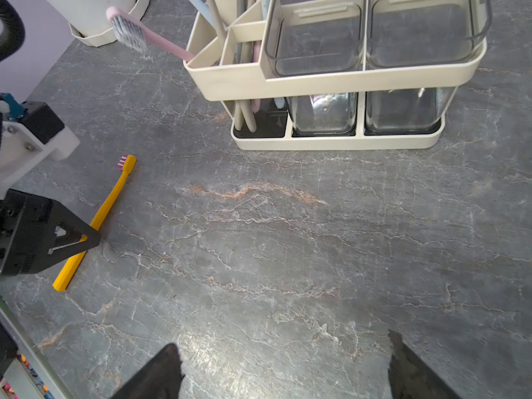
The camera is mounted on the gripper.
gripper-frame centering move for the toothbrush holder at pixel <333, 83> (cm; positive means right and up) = [4, 9]
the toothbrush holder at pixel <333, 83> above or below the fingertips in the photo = above
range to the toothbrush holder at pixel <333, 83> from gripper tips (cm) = 19
